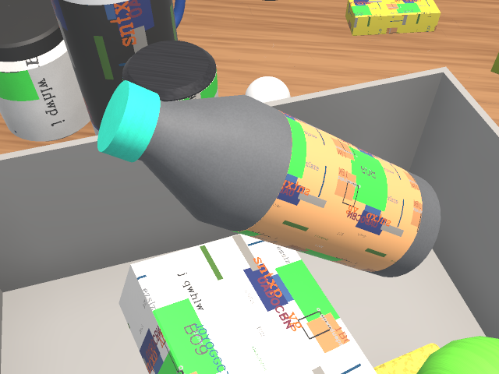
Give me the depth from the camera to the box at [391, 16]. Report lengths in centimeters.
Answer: About 51.9 cm from the camera.
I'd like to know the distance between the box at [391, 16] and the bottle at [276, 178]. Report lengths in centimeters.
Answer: 37.9 cm
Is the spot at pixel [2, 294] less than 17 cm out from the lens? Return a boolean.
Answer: false
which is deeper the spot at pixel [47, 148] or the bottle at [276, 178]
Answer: The spot at pixel [47, 148] is the farther one.
